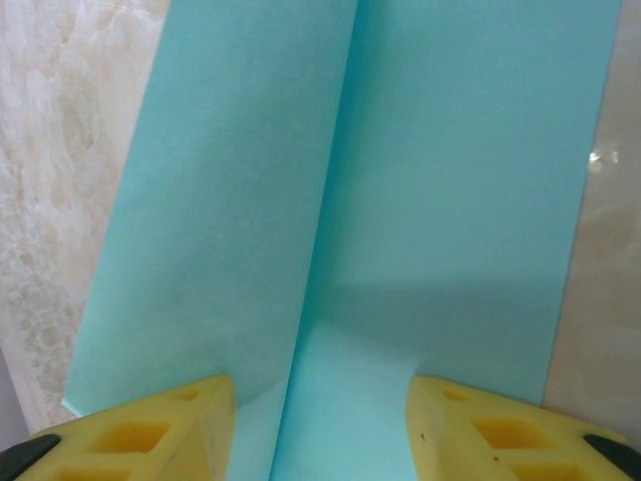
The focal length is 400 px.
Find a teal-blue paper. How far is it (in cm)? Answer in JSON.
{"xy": [471, 100], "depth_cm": 7.1}
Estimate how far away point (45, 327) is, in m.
0.314
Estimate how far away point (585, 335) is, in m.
0.067
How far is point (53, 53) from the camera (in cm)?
18.0
